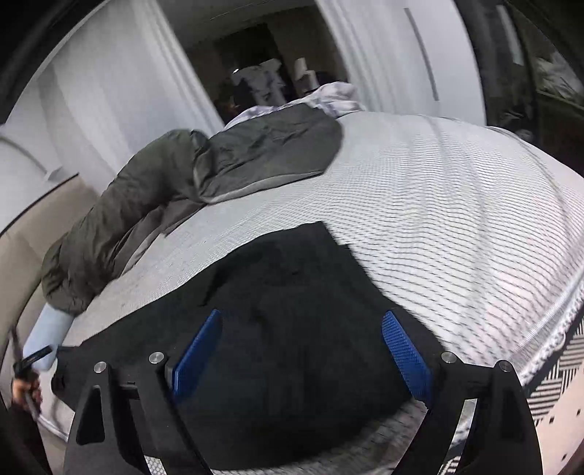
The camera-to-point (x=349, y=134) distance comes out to 0.766 metres.
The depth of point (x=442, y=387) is 0.056 metres.
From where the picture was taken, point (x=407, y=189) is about 0.370 metres away.
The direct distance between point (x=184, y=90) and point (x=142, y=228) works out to 1.428 metres.
